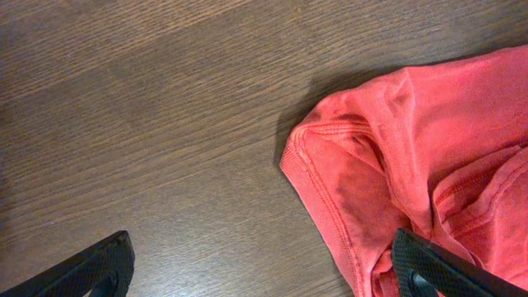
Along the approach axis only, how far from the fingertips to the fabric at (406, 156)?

10.9 cm

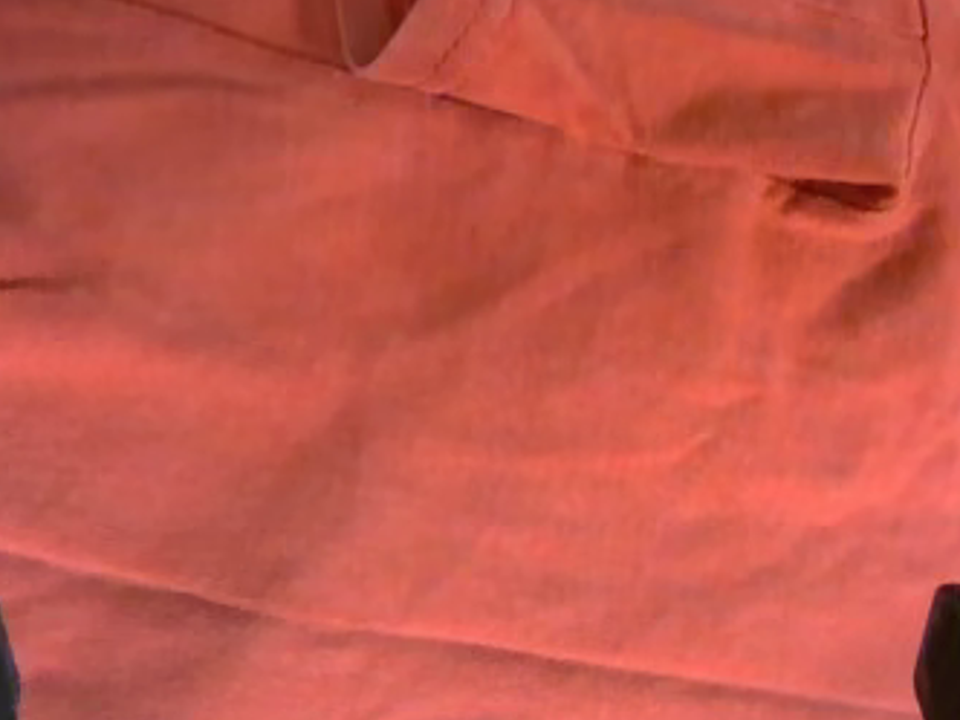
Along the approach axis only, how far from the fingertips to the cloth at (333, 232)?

8.7 cm

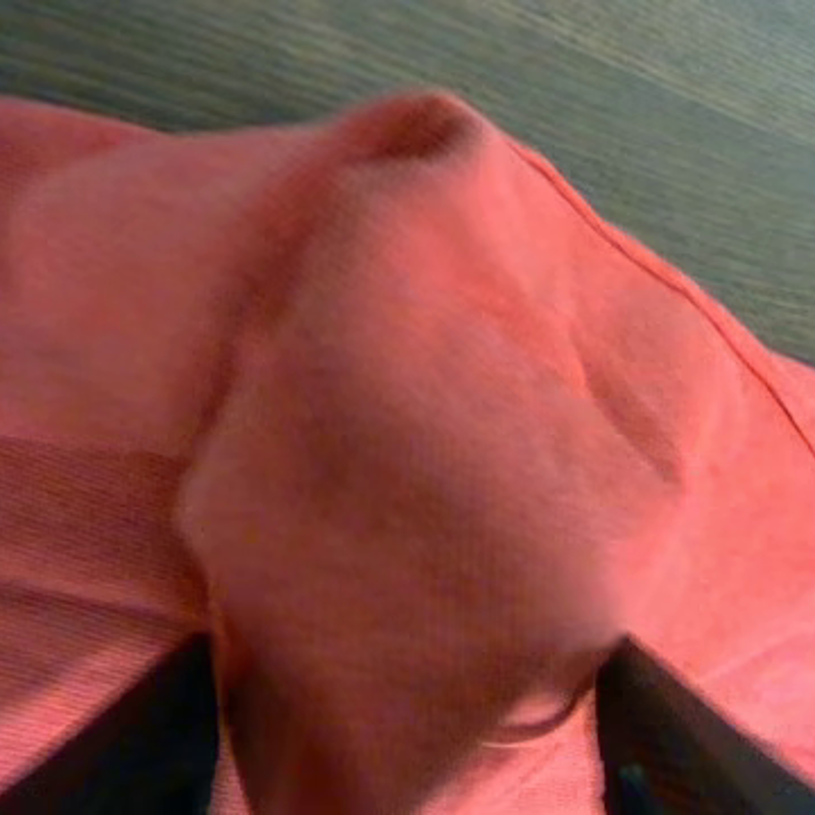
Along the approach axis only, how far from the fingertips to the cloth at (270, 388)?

3.3 cm

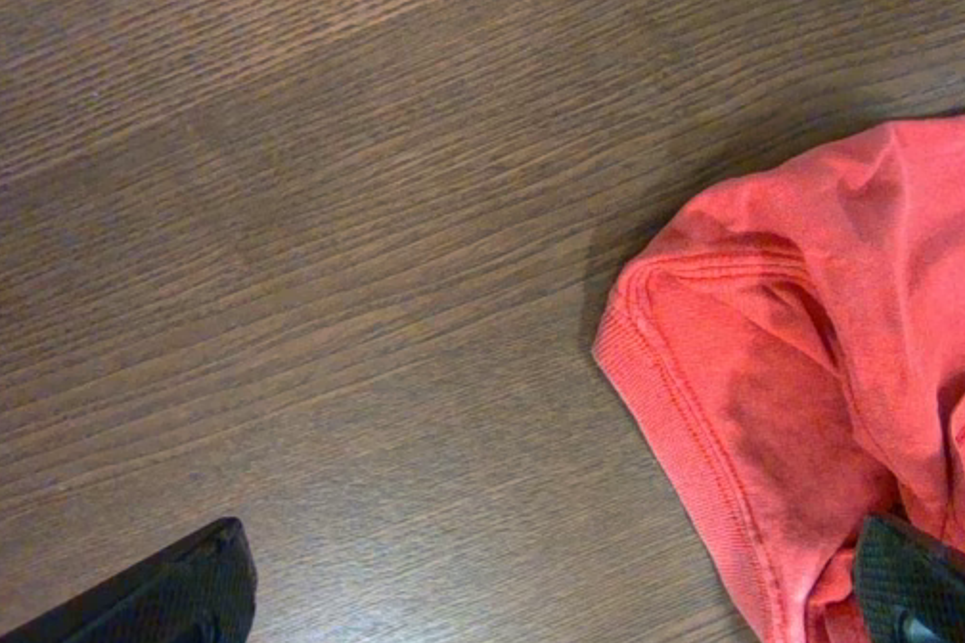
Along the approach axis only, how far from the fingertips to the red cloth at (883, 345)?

9.6 cm

